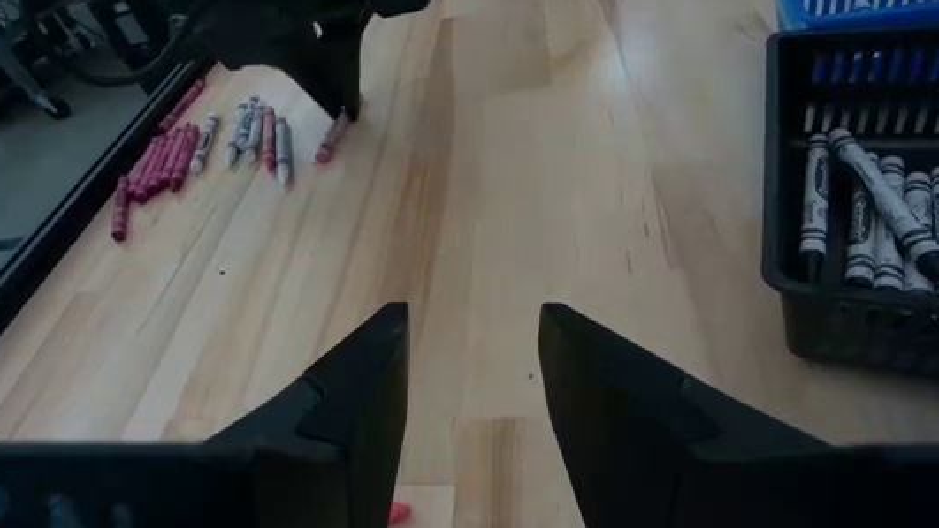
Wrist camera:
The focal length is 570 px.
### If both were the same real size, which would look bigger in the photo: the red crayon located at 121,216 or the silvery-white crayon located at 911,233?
The silvery-white crayon.

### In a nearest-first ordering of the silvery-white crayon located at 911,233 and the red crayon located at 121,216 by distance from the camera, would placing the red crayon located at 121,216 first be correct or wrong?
Wrong.

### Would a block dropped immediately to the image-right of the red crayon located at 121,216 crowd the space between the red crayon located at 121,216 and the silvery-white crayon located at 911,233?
Yes.

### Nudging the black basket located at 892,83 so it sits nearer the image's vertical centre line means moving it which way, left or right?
Left.

